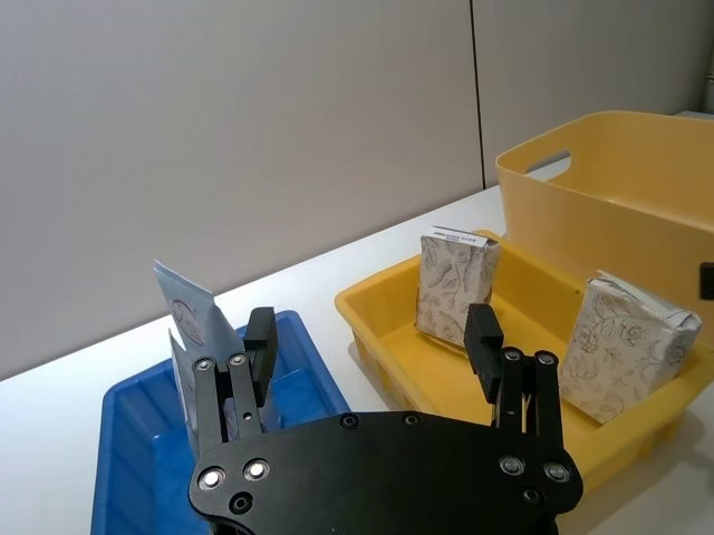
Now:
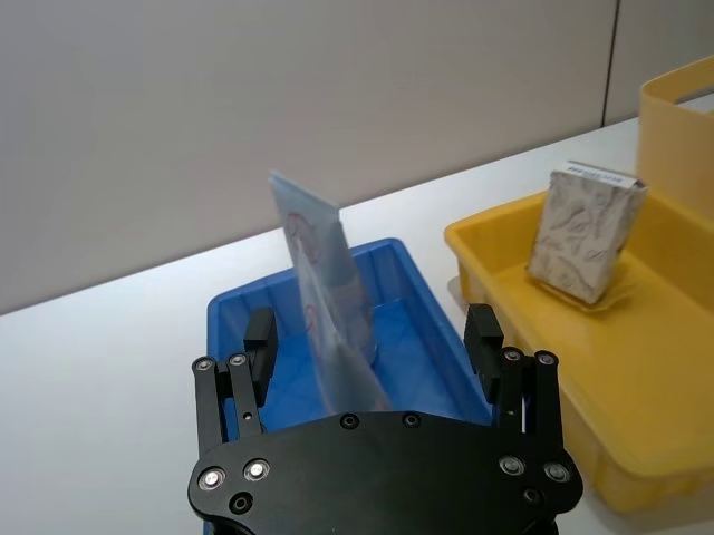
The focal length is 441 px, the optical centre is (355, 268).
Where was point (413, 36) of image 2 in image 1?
[297, 123]
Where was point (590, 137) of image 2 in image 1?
[472, 199]
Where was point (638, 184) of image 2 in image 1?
[489, 242]
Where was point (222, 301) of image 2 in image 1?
[119, 390]
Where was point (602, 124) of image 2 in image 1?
[481, 186]
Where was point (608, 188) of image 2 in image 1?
[467, 248]
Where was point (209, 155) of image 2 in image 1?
[105, 244]
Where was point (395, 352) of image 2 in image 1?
[299, 422]
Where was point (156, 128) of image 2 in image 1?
[46, 222]
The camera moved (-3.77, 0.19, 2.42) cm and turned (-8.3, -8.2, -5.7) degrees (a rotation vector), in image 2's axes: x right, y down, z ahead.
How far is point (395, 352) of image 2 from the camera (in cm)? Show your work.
In image 1: (299, 422)
Lens distortion: small
With the camera's turn undone = (299, 422) rotated by (8.3, 8.2, 5.7) degrees = (352, 349)
Disparity in x = 352 - 395 = -43 px
Pixels from centre = 352 - 355 = -3 px
Depth = (focal length · move right - pixels from centre · move ahead) / disparity = (441 · (-3.77) - (-3) · 2.42) / (-43) = (-1662.57 - (-7.26)) / (-43) = -1655.31 / (-43) = 38.5 cm
